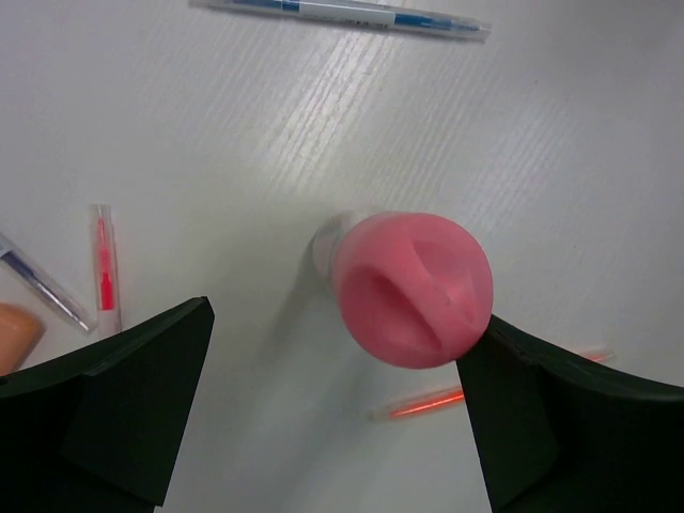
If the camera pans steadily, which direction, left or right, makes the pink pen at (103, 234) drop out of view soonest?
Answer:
Right
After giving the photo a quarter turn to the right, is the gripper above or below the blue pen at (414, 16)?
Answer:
Above
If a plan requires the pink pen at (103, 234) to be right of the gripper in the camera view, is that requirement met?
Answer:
No
